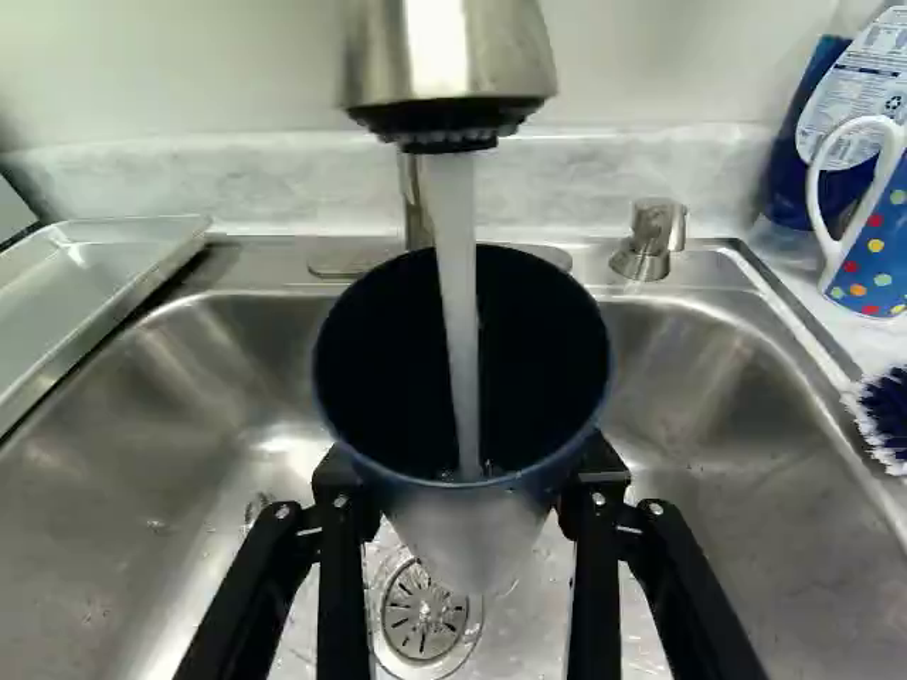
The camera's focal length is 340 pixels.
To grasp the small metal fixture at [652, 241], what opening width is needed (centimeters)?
Approx. 4 cm
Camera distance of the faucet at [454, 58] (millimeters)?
Approx. 64 mm
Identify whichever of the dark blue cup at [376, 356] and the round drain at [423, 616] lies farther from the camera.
The round drain
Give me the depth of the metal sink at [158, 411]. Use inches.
Approx. 12 in
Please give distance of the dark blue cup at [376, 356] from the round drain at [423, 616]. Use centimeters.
Approx. 32 cm
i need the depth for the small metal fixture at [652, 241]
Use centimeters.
Approx. 29 cm
